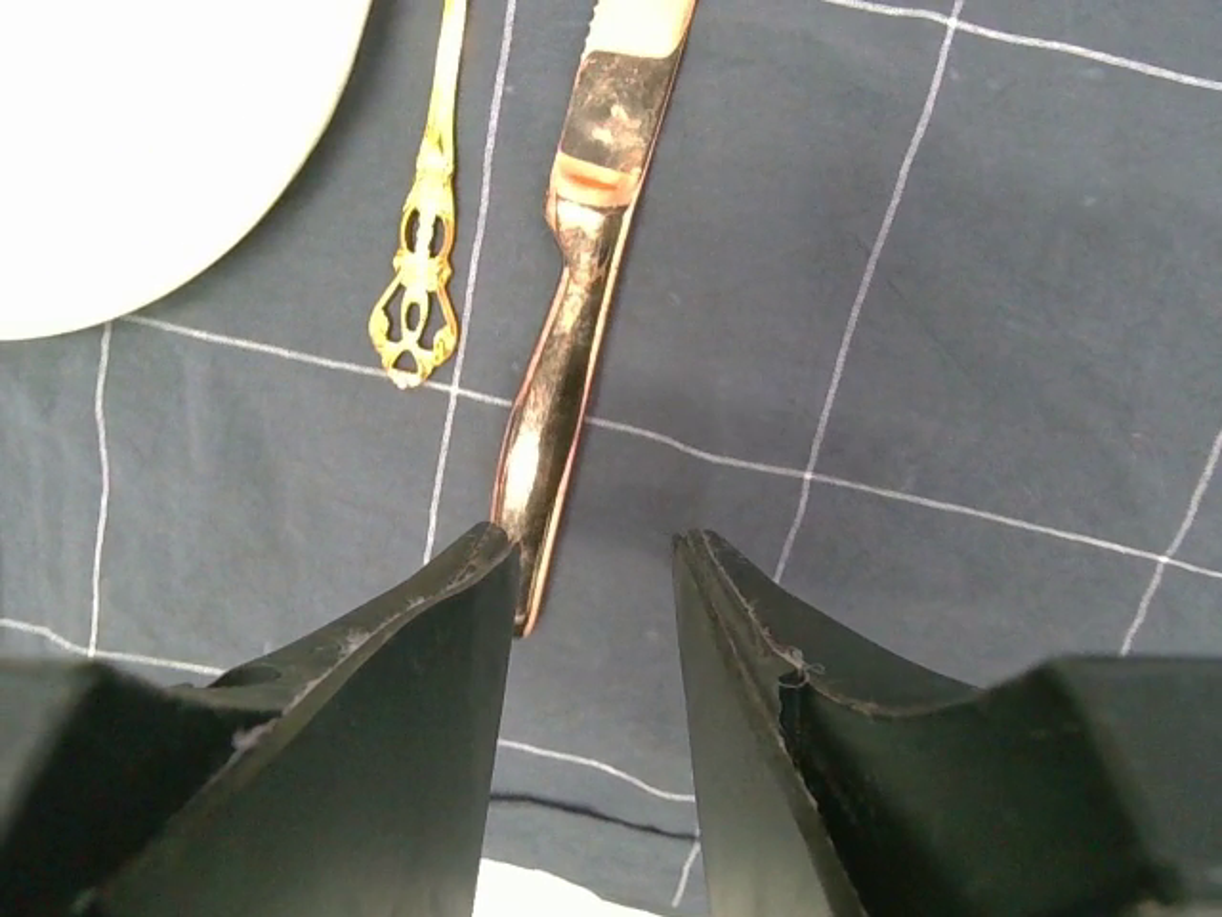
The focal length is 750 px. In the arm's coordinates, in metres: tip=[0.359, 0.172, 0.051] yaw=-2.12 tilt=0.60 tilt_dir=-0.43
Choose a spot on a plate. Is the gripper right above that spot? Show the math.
Plate: pixel (163, 119)
Where the gripper would land: (607, 493)
Gap right in the picture ≈ -0.096 m
Gap up in the picture ≈ 0.083 m
Picture right, in the arm's axes = (cos(yaw), sin(yaw)) = (cos(-2.12), sin(-2.12)) = (-0.522, -0.853)
Picture up, in the arm's axes = (-sin(yaw), cos(yaw)) = (0.853, -0.522)
Move = gap right × picture right + gap up × picture up = -0.096 × (-0.522, -0.853) + 0.083 × (0.853, -0.522) = (0.121, 0.039) m
New position = tip + move = (0.359, 0.172) + (0.121, 0.039) = (0.480, 0.211) m
Length of the move = √(0.121² + 0.039²) = 0.127 m
Lined up (within 0.02 m)? 0.127 ≥ 0.02, so no
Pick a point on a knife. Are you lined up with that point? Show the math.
Knife: pixel (634, 46)
Where the gripper would land: (607, 493)
Gap right in the picture ≈ 0.005 m
Gap up in the picture ≈ 0.097 m
Picture right, in the arm's axes = (cos(yaw), sin(yaw)) = (cos(-2.12), sin(-2.12)) = (-0.522, -0.853)
Picture up, in the arm's axes = (-sin(yaw), cos(yaw)) = (0.853, -0.522)
Move = gap right × picture right + gap up × picture up = 0.005 × (-0.522, -0.853) + 0.097 × (0.853, -0.522) = (0.080, -0.055) m
New position = tip + move = (0.359, 0.172) + (0.080, -0.055) = (0.439, 0.117) m
Length of the move = √(0.080² + (-0.055)²) = 0.097 m
Lined up (within 0.02 m)? 0.097 ≥ 0.02, so no
